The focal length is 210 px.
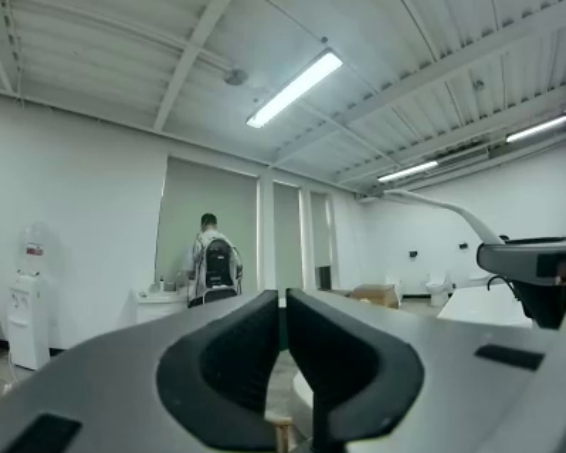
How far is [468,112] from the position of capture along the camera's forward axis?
7.025ft

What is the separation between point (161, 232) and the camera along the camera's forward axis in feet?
7.63

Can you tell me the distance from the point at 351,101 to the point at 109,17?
2.44 m

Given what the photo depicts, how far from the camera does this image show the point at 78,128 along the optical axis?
1.67 m

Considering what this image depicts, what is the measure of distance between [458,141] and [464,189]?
5.049 feet

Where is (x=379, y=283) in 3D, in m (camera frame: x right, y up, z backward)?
(2.240, -1.386, -4.878)

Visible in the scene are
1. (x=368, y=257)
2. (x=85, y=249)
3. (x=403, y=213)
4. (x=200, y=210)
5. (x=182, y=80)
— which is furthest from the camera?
(x=368, y=257)

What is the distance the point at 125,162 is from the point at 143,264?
1.20 meters

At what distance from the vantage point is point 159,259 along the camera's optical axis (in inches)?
90.04

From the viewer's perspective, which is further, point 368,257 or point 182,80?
point 368,257

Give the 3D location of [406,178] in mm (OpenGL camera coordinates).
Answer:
(2703, 959, -4227)

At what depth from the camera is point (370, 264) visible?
198.63 inches

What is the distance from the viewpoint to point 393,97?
1.79 m

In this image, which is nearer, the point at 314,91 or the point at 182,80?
the point at 182,80

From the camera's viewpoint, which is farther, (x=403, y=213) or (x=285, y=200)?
(x=403, y=213)

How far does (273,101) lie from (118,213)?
202.2 centimetres

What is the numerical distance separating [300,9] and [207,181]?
2335mm

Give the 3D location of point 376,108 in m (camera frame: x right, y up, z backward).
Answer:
(1.030, 1.225, -1.959)

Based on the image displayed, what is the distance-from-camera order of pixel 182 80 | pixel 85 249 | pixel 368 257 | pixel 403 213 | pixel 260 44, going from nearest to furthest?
pixel 260 44 < pixel 182 80 < pixel 85 249 < pixel 403 213 < pixel 368 257

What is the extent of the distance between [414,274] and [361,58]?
4.40m

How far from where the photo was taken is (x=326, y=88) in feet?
6.11

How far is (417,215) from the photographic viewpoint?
428.6cm

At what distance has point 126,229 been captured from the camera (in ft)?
6.76
